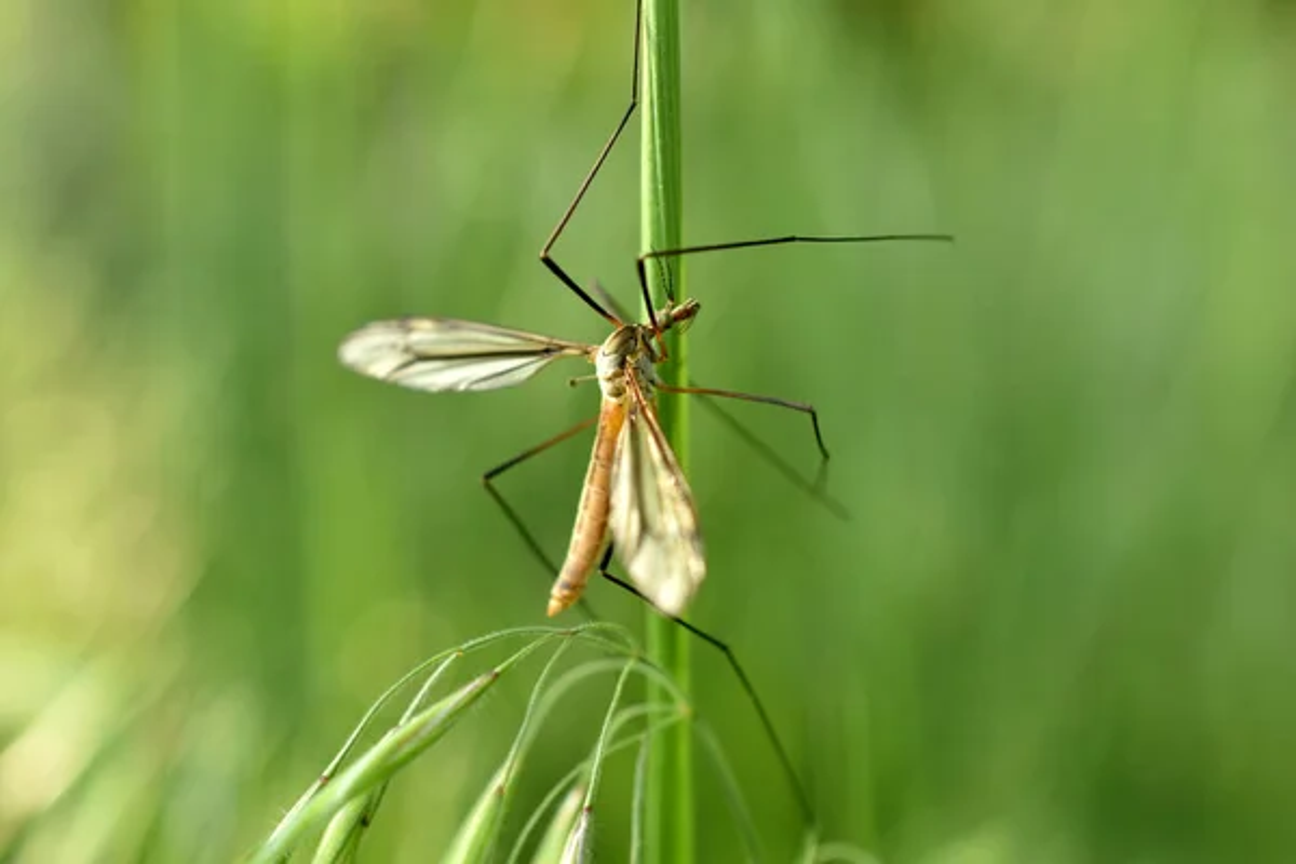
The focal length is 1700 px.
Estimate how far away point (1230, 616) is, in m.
0.149
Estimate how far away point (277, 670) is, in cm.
15.0
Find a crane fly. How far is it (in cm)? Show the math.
Position in the image: (621, 439)
Opposite edges: (405, 318), (703, 560)
Span in the image = sqrt((703 - 405)^2 + (560 - 318)^2) = 384 px
True span: about 2.5 cm
Depth = focal length * true span / span in the image = 1700 * 2.5 / 384 = 11.1 cm
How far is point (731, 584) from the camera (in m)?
0.152
